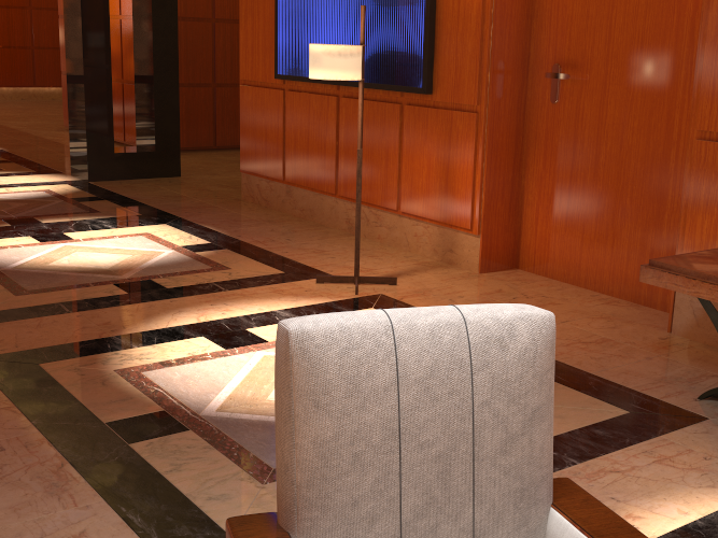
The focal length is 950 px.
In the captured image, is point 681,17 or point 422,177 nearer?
point 681,17

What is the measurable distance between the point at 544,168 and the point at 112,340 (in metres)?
2.95

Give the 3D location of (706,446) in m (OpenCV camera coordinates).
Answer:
(1.33, 0.68, 3.59)

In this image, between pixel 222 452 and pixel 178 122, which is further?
pixel 178 122

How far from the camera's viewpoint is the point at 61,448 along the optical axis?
3477 mm

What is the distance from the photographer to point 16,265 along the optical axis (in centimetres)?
615

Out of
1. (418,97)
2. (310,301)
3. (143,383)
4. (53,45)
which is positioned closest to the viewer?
(143,383)

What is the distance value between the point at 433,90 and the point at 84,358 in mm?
3052

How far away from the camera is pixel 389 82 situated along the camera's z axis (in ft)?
21.8

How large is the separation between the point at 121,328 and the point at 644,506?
112 inches

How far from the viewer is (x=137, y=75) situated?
33.1ft

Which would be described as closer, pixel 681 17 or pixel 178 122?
pixel 681 17

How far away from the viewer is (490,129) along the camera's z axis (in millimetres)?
6034

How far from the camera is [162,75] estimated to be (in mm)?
9804

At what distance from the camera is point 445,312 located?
181cm

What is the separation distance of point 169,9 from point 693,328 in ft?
22.0

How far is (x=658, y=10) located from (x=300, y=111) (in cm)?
329

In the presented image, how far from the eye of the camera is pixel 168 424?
12.2 feet

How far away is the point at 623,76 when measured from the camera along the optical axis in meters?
5.49

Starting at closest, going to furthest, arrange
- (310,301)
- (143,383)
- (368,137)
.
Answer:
(143,383) < (310,301) < (368,137)

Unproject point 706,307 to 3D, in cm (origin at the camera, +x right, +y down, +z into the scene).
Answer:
(144, 16, 389)

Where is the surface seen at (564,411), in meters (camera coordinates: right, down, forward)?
(0.85, 0.59, 3.91)

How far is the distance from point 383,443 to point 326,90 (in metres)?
5.96
